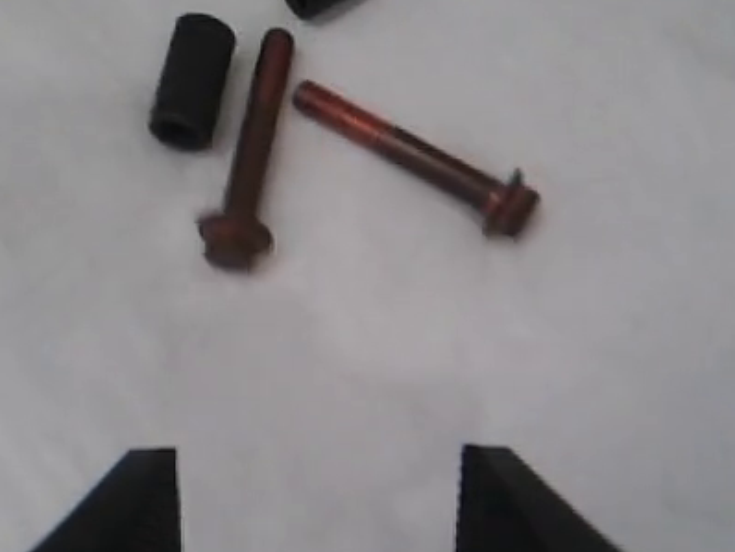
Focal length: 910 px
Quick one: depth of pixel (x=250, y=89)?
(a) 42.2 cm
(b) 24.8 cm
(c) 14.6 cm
b
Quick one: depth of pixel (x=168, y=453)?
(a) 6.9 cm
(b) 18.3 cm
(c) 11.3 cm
c
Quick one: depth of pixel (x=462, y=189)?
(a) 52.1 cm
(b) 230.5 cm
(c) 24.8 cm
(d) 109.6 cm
c
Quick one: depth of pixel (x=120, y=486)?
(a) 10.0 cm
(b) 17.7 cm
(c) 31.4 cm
a
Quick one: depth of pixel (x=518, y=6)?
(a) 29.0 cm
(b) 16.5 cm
a
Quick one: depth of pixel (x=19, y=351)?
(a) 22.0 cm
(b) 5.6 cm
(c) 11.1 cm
a
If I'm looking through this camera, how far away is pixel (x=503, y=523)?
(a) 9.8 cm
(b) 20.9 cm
a
